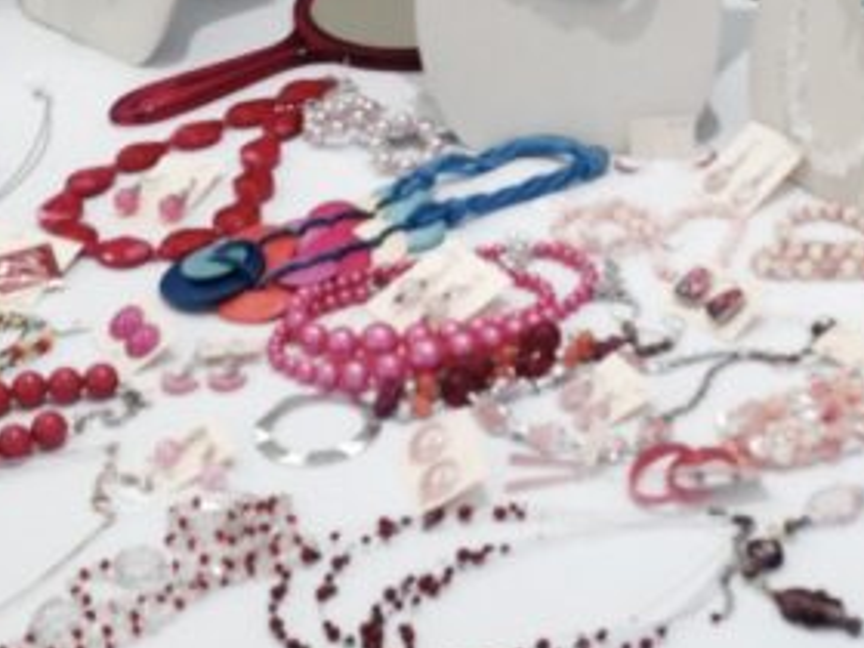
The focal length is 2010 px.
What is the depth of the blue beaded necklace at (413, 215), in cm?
144.5
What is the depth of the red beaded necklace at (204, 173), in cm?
150.2
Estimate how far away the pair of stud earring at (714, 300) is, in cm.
134.1
